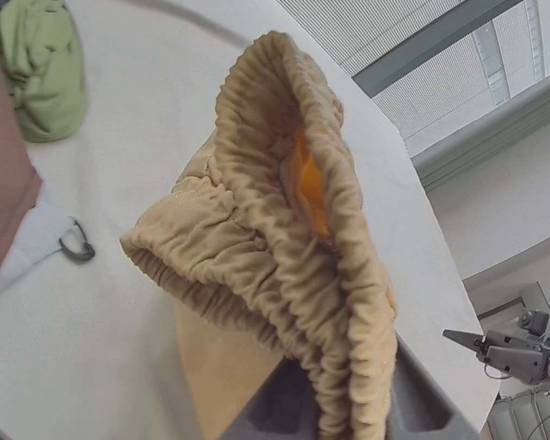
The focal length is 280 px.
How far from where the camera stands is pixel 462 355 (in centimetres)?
62.1

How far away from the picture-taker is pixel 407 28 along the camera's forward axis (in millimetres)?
1105

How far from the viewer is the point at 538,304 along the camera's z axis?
149.9 cm

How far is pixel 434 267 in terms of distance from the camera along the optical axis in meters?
0.786

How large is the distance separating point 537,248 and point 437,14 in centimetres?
173.6

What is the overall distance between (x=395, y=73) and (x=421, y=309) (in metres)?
1.195

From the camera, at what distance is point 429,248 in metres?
0.836

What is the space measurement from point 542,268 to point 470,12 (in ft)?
7.034

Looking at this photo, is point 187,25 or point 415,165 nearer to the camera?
point 187,25

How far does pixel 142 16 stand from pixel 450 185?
86.94 inches

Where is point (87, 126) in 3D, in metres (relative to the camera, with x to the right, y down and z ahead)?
(-0.169, -0.075, 0.226)

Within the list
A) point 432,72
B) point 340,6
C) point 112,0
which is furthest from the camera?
point 432,72

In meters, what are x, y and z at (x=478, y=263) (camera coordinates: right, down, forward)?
(1.420, 0.358, 1.669)

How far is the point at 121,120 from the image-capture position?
0.253 meters

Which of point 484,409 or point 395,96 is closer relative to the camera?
point 484,409

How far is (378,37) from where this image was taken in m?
1.156

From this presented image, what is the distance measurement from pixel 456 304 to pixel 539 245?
1.400 m

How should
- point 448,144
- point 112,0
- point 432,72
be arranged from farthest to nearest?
point 448,144
point 432,72
point 112,0

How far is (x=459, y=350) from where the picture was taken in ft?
2.028

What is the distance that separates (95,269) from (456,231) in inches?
85.82

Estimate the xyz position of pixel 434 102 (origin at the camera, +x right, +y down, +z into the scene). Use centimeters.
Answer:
(94.9, -70.7, 141.4)

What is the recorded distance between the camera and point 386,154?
98.6 centimetres

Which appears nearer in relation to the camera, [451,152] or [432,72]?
[432,72]
